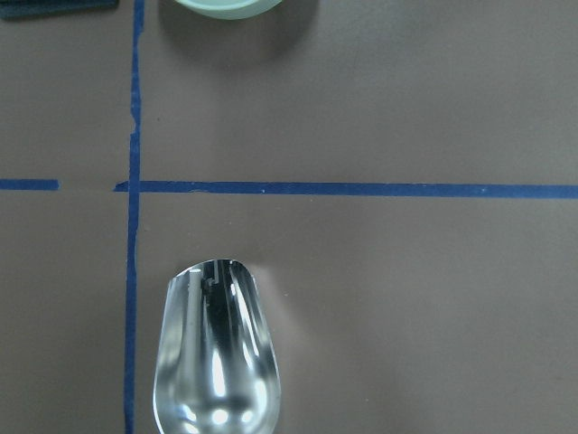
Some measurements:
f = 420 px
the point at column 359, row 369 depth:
331 millimetres.
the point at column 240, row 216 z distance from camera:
345 millimetres.
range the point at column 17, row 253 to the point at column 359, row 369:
317 millimetres.
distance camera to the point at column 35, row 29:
372 millimetres.
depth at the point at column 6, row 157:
378 millimetres.
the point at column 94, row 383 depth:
366 millimetres.
